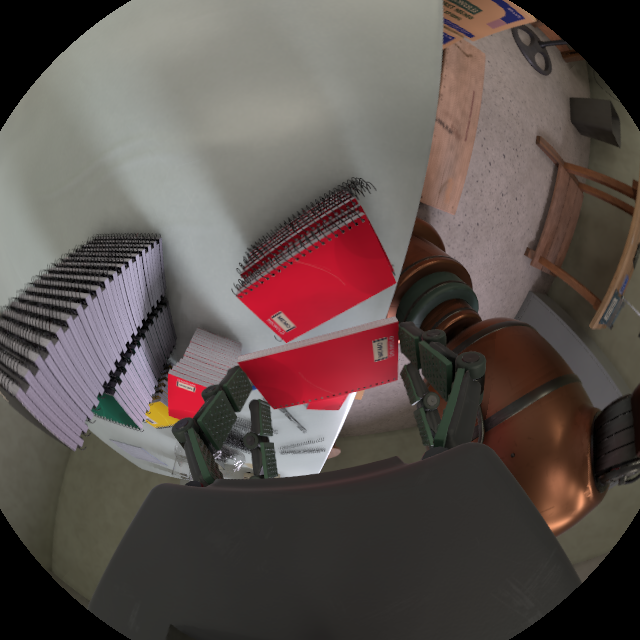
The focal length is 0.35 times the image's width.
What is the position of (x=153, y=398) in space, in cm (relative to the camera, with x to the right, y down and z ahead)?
(-28.9, 13.6, 29.7)

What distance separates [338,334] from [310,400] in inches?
3.33

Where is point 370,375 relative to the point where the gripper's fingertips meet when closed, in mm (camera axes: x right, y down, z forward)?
(44, 17, 26)

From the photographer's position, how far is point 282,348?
0.545ft

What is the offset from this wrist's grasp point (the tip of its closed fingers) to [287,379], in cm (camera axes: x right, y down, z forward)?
(-2.8, 1.8, 1.6)

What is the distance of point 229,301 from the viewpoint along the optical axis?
0.954ft

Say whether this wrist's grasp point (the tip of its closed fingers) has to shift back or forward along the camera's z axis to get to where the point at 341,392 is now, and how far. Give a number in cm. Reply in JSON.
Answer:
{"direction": "forward", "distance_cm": 3.7}

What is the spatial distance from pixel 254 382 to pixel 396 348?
0.123 m

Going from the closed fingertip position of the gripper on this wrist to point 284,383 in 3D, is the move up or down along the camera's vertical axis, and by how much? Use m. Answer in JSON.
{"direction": "down", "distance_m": 0.022}

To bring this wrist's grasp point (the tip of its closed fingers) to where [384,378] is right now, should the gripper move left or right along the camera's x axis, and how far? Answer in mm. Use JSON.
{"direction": "right", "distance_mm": 60}

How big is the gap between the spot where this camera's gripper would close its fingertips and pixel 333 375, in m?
0.026

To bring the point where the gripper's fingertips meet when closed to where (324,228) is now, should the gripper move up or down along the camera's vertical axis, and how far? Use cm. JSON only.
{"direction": "up", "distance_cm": 11.0}

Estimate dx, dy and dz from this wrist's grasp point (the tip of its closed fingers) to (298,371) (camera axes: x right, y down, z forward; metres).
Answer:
(-0.018, 0.009, 0.011)

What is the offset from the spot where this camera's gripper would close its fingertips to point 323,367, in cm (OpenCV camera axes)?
(0.2, 0.6, 1.1)

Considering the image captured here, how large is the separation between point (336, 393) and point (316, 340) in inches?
2.76

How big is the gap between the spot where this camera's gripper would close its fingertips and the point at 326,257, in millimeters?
84

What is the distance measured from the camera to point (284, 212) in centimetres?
22.9

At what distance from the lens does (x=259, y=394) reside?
16.84 inches

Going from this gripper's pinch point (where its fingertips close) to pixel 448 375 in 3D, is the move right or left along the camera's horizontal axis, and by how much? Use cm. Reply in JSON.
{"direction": "right", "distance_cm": 6.2}

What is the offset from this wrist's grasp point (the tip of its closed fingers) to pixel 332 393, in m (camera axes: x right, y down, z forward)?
(0.011, 0.037, 0.036)
